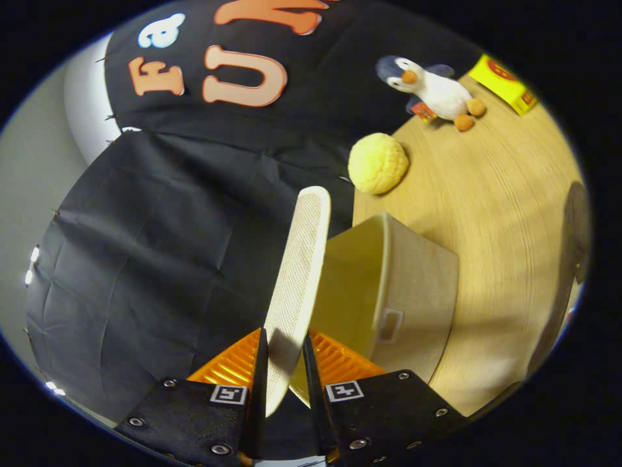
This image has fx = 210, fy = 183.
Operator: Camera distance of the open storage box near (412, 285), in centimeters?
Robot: I'd say 20.5 centimeters.
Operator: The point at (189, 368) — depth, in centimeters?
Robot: Approximately 49.1 centimeters.
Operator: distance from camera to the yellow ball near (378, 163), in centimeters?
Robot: 45.5 centimeters from the camera.
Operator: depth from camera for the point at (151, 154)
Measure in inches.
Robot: Looks like 31.1 inches.
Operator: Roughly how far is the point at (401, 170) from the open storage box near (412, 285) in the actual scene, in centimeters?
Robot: It's about 36.5 centimeters.
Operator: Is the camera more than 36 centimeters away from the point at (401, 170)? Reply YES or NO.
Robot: YES.
